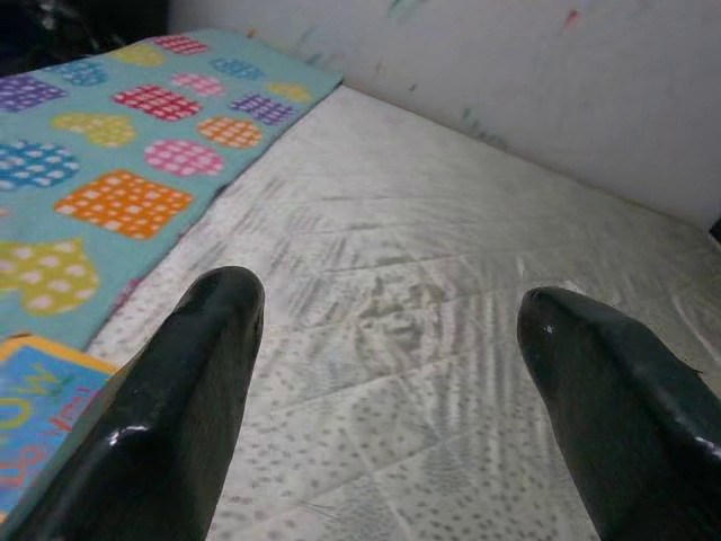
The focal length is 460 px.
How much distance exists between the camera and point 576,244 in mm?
1015

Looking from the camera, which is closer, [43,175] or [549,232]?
[43,175]

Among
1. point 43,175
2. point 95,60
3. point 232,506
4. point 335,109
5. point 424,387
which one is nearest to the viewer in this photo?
point 232,506

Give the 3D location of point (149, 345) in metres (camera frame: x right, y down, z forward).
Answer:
(-0.033, 0.011, 0.070)

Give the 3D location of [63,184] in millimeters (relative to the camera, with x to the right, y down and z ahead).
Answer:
(-412, -121, 626)

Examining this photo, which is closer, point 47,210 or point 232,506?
point 232,506

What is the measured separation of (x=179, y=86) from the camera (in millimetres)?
968

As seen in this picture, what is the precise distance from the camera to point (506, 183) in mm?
1168

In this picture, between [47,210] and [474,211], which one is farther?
[474,211]

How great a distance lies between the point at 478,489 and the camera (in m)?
0.47

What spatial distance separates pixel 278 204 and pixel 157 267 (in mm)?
246

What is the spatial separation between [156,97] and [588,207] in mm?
1074

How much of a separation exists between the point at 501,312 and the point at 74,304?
1.892 feet

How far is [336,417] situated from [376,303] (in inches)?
7.84

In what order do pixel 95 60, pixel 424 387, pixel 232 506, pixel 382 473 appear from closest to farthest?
1. pixel 232 506
2. pixel 382 473
3. pixel 424 387
4. pixel 95 60

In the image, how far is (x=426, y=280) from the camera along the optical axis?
0.73 metres

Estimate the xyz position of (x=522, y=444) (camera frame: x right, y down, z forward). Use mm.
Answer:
(183, 200, 531)

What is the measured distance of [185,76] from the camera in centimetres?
101.7

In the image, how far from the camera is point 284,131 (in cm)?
97.3

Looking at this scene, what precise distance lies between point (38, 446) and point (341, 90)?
1151 mm

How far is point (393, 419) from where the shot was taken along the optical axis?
50.2cm

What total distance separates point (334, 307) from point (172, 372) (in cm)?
54.9

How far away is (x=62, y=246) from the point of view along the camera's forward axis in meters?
0.54
